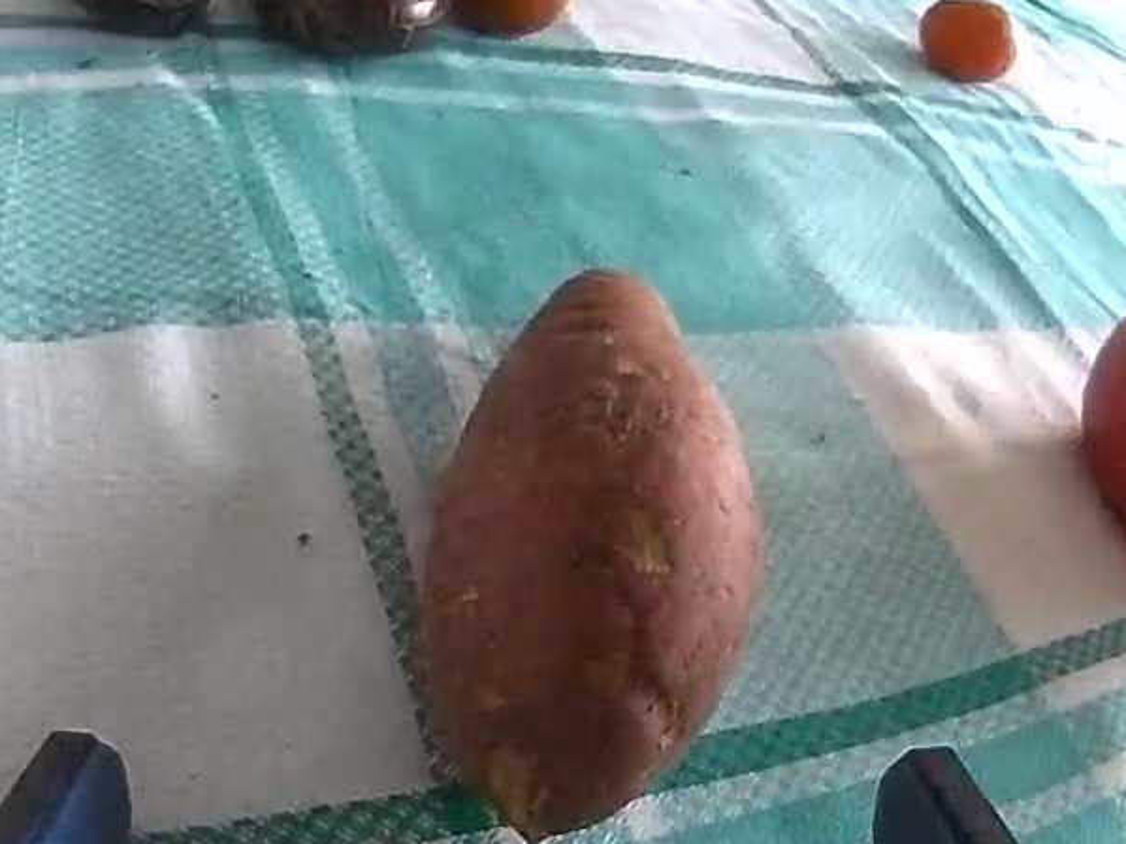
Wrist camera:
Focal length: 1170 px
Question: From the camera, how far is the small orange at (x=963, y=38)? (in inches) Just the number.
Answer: 13.1

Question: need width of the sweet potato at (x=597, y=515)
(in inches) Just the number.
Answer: 1.5

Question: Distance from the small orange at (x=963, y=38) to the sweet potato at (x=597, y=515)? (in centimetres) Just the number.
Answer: 28.9

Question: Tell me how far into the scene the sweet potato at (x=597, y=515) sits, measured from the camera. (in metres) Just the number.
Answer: 0.121

